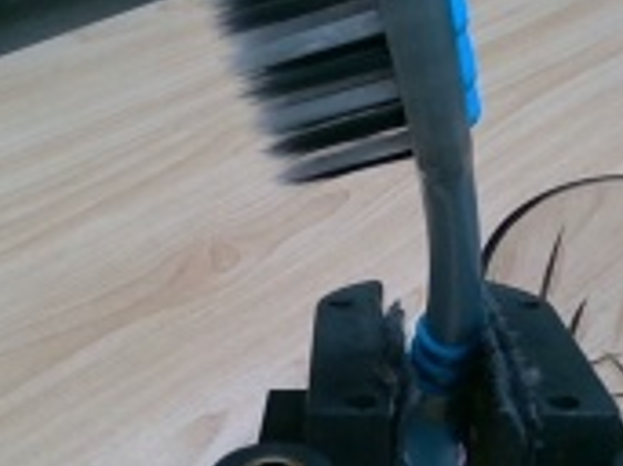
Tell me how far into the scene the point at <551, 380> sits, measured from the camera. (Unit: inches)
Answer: 3.2in.
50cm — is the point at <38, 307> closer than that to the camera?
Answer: Yes.
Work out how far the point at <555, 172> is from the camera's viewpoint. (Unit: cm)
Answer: 32.6cm.
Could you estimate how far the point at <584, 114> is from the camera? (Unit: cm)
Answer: 35.3cm.
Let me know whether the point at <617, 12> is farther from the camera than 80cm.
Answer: No.
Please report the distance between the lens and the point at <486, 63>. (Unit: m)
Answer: 0.382m.
